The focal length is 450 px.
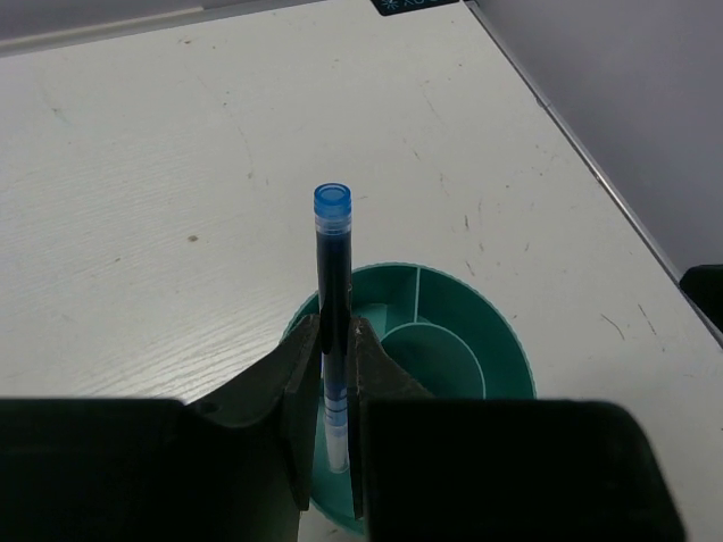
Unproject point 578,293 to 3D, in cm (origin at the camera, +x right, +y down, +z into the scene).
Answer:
(19.4, 2.0, 40.2)

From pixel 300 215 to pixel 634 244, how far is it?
0.325 m

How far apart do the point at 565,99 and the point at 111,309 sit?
0.519 m

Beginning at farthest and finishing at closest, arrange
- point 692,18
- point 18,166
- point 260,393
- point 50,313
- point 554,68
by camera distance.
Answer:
point 554,68
point 692,18
point 18,166
point 50,313
point 260,393

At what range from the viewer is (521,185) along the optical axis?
43.6 centimetres

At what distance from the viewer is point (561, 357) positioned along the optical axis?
37.4cm

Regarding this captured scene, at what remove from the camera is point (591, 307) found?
0.399m

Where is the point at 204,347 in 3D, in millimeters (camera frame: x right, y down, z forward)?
(-112, 54, 315)

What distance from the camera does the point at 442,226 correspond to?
1.307 ft

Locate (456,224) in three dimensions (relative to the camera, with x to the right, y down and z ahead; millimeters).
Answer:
(85, -42, 403)

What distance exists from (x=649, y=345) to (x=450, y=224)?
8.14 inches

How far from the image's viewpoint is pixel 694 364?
39.9 cm

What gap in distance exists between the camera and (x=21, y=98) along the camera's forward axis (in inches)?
14.09

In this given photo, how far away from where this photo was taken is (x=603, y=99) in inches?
19.17

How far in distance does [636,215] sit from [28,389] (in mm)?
567

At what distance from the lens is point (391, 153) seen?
16.42 inches

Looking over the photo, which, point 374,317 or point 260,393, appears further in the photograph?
point 374,317

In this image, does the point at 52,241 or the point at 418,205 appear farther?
the point at 418,205

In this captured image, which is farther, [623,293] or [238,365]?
[623,293]

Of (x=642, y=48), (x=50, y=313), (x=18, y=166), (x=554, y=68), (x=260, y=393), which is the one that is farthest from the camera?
(x=554, y=68)

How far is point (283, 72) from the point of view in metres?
0.427

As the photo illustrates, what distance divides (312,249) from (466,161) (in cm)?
18.1

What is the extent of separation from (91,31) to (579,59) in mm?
499
